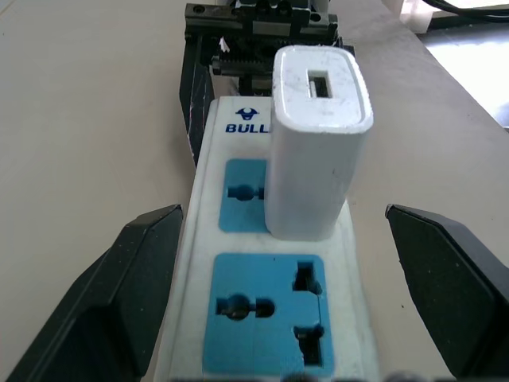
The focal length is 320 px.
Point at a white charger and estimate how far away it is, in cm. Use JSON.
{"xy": [317, 143], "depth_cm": 7.6}
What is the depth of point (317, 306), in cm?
8.9
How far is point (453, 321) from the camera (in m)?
0.070
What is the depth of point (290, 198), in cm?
9.0
